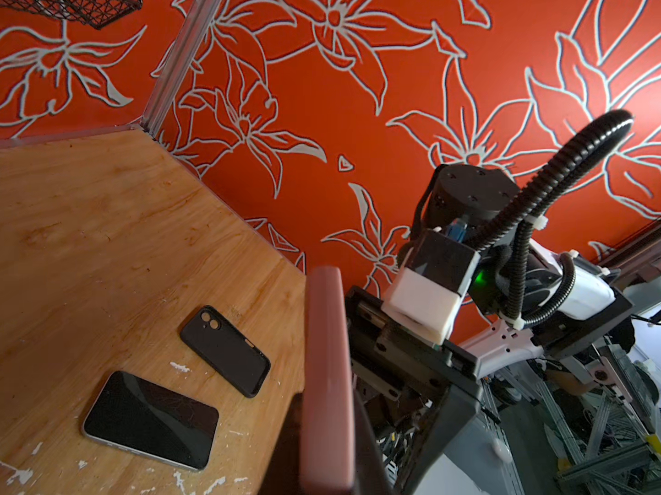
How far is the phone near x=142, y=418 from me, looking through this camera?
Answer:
Its depth is about 14.4 in.
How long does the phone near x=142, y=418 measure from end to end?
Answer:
It measures roughly 5.8 in.
